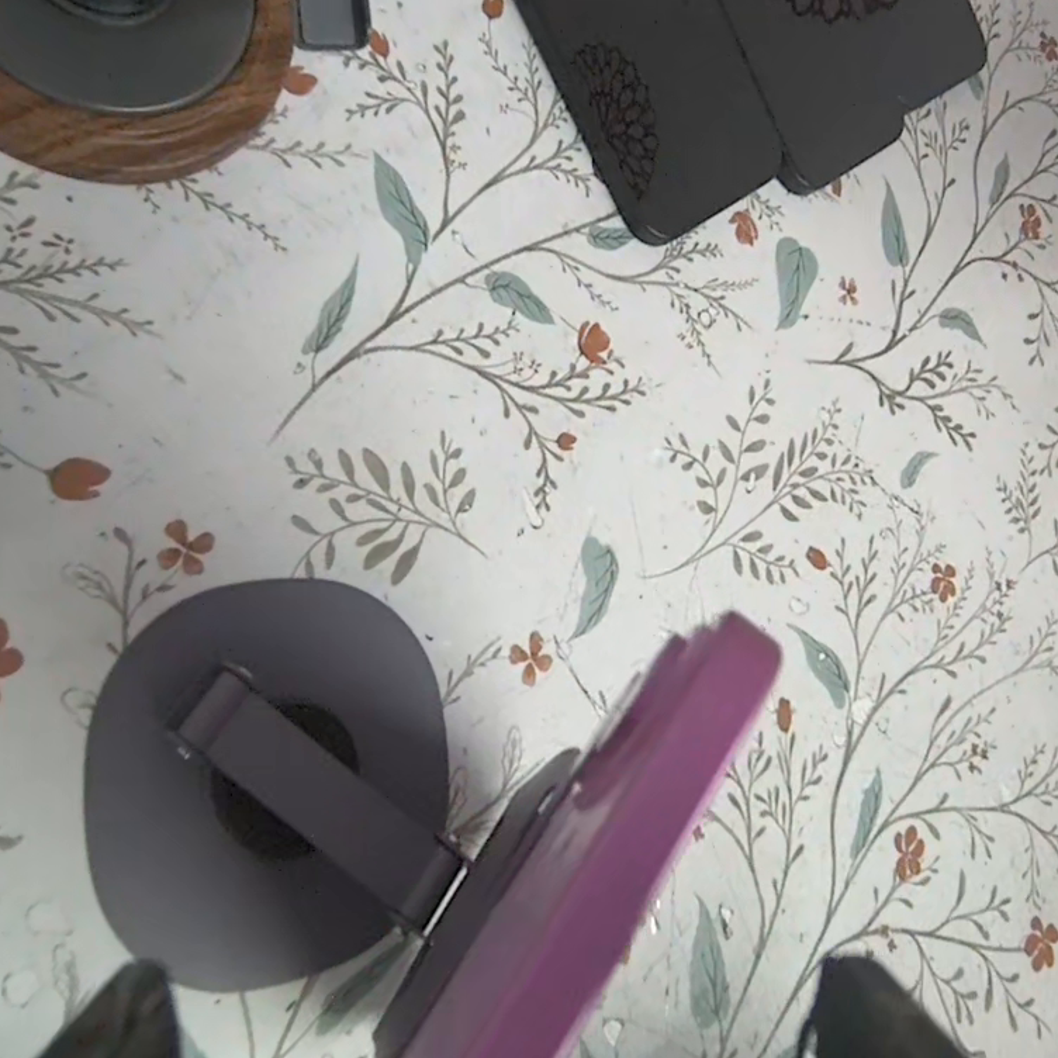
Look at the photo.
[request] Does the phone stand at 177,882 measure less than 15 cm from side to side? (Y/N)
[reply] Y
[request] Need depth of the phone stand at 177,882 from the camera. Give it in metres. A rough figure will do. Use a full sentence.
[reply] Seen from the camera, the phone stand at 177,882 lies at a depth of 0.20 m.
